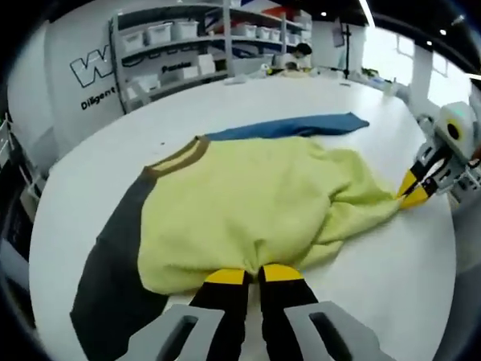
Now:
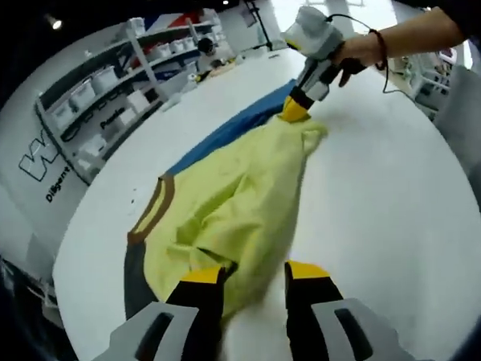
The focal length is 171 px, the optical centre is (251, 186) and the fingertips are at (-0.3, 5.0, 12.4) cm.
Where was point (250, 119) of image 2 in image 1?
[296, 127]
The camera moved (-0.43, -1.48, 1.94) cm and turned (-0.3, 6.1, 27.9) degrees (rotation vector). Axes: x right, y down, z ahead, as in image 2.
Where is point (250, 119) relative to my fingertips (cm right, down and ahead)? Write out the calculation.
In image 1: (296, 127)
Lens distortion: small
Without the rotation = (296, 127) rotated by (0.3, -6.1, -27.9) degrees = (245, 117)
Disparity in x = 245 − 250 = -5 px, too small to triangulate
Estimated depth ≈ 30.6 cm
Right of the camera ≈ -0.3 cm
Down from the camera ≈ -12.6 cm
From the fingertips = (right, down, depth) − fingertips = (-0.3, -12.6, 30.6) − (-0.3, 5.0, 12.4) = (0.0, -17.6, 18.2) cm
Would closing now pinch that exact spot? no
